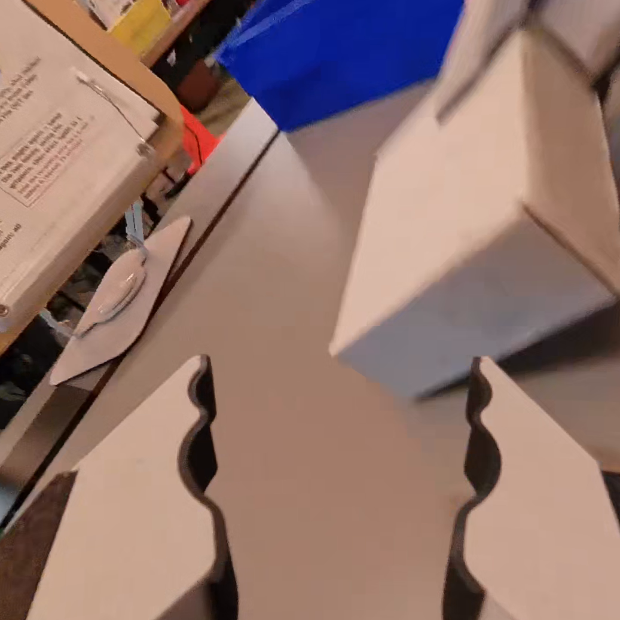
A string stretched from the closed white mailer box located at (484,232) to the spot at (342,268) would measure 20.1 cm.
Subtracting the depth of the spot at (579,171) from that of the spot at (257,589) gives 3.4 cm.
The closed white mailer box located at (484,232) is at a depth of 16.1 cm.
